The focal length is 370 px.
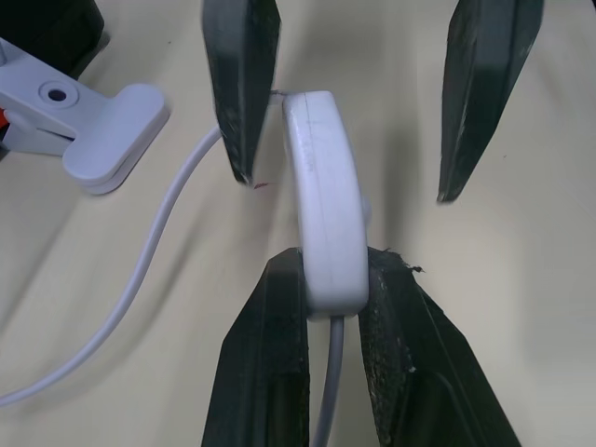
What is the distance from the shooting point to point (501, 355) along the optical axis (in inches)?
4.77

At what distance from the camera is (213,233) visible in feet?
0.550

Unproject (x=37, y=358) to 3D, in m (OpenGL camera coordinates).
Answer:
(-0.106, -0.055, -0.147)

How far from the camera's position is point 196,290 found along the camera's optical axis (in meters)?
0.154

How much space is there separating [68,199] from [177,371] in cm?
12.1

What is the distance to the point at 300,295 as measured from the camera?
72 millimetres

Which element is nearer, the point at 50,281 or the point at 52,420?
the point at 52,420

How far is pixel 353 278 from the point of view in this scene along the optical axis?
0.075 meters

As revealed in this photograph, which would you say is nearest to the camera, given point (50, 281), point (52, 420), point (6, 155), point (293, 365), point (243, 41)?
point (293, 365)

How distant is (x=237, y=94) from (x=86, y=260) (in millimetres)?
129

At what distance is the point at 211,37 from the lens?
83 millimetres

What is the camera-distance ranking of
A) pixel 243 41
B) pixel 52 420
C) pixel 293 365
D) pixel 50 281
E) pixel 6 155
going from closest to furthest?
pixel 293 365
pixel 243 41
pixel 52 420
pixel 50 281
pixel 6 155

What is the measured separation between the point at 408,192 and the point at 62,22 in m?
0.251

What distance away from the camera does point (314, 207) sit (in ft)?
0.262

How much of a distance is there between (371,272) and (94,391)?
121 millimetres

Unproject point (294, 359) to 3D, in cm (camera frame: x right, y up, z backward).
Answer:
(-0.1, -2.3, -6.1)

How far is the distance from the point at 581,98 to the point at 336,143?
161mm

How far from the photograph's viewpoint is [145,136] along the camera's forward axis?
20.4cm

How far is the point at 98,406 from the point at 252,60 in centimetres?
13.1

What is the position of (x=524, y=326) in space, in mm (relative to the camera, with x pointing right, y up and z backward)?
(78, -35, -125)

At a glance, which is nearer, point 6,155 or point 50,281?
point 50,281

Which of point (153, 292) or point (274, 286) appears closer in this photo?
point (274, 286)

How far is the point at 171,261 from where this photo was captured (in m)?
0.163
